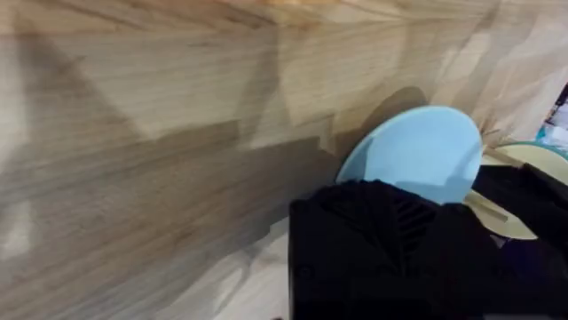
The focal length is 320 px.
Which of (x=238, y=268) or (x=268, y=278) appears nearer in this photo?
(x=238, y=268)

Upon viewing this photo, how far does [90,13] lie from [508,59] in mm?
387

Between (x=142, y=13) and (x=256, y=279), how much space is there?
0.156m

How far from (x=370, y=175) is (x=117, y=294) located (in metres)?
0.152

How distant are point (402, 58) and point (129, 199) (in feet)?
0.537

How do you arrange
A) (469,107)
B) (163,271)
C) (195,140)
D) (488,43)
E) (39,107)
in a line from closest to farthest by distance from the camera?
(39,107) < (195,140) < (163,271) < (488,43) < (469,107)

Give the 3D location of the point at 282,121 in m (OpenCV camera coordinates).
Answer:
(0.001, -0.019, 0.145)

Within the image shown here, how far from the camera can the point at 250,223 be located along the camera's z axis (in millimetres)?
164

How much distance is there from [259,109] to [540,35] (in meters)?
0.411

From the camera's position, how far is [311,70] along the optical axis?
5.57 inches

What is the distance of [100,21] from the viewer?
81mm

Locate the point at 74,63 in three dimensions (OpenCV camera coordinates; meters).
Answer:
(-0.052, -0.025, 0.082)

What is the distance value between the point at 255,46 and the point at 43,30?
0.063m

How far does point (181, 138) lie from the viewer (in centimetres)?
11.3

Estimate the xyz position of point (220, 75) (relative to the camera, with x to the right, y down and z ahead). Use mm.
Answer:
(-21, -30, 112)

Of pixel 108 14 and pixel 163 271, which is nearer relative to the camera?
pixel 108 14

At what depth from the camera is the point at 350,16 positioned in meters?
0.142

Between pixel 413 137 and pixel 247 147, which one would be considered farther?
pixel 413 137

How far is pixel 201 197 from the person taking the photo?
0.133 m

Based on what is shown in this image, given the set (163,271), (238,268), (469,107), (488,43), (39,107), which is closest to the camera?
(39,107)

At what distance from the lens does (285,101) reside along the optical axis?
140 mm

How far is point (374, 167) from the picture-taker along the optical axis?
0.678ft

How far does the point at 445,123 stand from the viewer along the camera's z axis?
20.5cm
